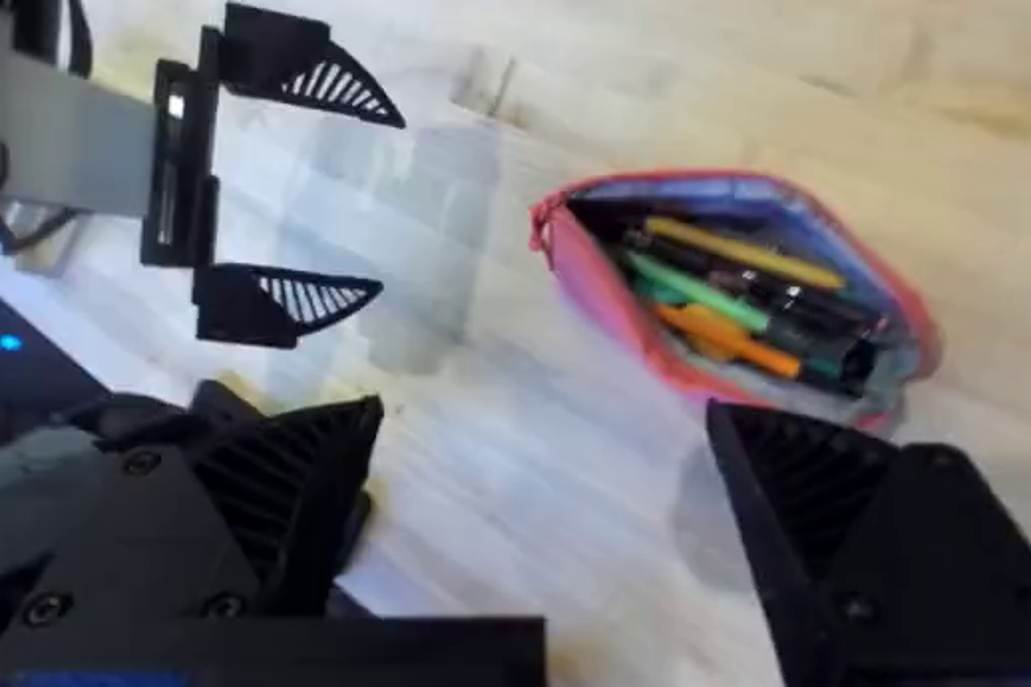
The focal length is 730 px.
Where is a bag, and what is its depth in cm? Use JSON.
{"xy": [711, 196], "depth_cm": 36.5}
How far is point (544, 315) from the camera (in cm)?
49.4
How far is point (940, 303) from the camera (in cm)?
39.3
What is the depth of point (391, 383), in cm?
54.3
